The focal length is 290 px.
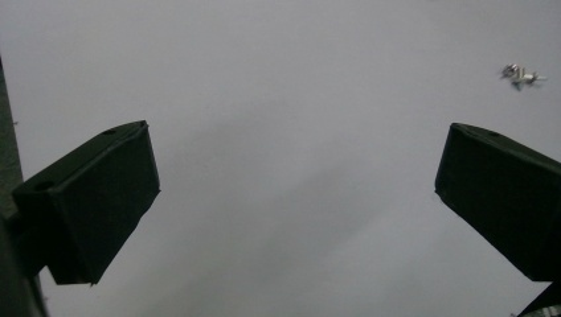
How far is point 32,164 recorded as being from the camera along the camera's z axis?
170 millimetres

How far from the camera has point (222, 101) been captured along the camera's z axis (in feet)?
0.67

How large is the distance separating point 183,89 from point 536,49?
30.6cm

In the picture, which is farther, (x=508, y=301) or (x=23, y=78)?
(x=23, y=78)

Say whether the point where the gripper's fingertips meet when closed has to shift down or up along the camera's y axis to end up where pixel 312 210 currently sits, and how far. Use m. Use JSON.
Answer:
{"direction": "down", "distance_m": 0.035}

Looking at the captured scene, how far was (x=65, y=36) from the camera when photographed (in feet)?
0.75

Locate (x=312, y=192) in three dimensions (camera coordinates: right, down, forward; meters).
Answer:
(0.019, 0.020, 0.174)

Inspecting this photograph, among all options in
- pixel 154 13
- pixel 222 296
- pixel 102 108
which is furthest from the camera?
pixel 154 13

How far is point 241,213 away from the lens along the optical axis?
165 mm

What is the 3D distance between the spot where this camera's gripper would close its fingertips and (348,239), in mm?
81

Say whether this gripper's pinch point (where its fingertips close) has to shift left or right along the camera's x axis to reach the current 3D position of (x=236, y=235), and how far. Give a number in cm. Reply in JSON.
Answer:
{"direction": "left", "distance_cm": 2.9}

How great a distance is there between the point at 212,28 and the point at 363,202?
0.19 m

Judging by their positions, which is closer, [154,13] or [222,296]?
[222,296]

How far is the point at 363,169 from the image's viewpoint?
18.4cm

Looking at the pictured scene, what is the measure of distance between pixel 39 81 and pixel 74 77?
0.91 inches

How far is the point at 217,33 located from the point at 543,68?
0.28 m

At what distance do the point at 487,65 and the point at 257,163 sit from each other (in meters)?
0.21

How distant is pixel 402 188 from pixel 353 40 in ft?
0.46

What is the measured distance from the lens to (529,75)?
236mm

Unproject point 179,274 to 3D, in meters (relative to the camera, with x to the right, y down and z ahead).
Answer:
(-0.052, 0.059, 0.147)

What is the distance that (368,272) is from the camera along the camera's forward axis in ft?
0.50

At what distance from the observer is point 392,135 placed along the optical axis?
198 mm

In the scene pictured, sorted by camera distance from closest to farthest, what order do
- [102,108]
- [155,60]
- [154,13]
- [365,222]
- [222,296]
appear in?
[222,296]
[365,222]
[102,108]
[155,60]
[154,13]

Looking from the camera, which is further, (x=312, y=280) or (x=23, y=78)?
(x=23, y=78)

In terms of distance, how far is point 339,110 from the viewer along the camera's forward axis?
20.6 centimetres

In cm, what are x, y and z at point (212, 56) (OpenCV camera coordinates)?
(-5.4, -8.2, 22.7)

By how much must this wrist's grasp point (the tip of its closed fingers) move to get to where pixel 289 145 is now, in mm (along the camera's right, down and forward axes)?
(1, -4, 81)
